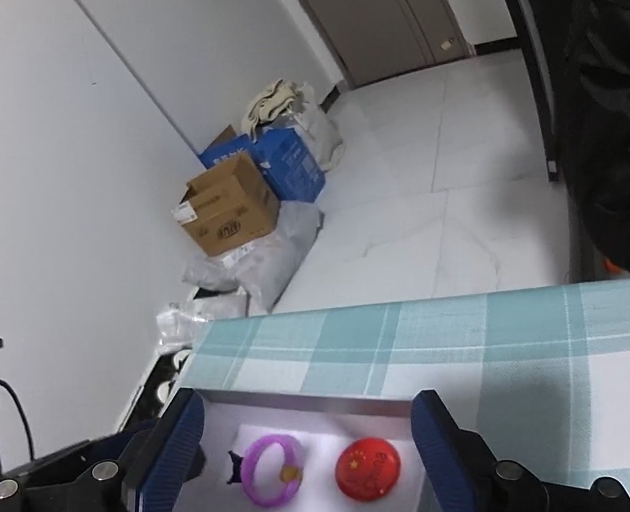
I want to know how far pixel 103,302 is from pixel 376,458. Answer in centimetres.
Close to 98.7 cm.
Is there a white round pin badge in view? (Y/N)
N
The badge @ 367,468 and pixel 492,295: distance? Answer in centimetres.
I get 15.3 cm.
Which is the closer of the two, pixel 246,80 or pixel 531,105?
It's pixel 531,105.
